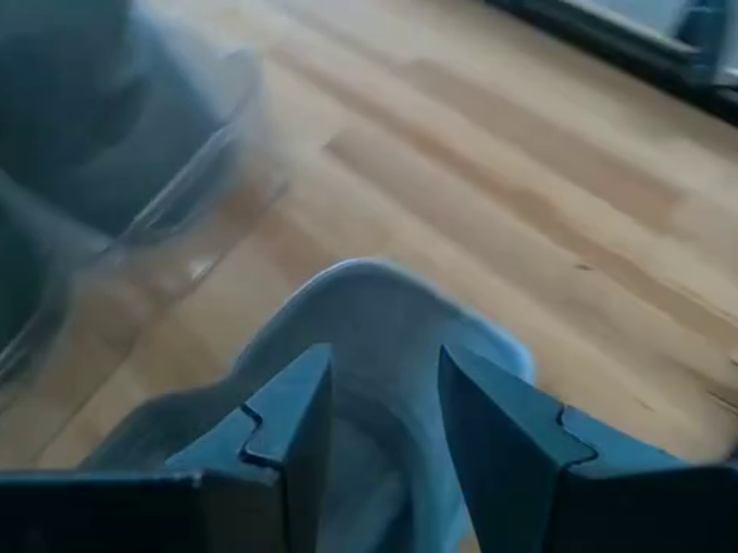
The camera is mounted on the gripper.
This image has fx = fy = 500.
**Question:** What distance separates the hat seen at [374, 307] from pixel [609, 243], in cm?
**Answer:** about 16.2 cm

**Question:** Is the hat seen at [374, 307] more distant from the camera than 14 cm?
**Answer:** yes

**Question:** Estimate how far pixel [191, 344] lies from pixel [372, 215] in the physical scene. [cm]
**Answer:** about 16.2 cm

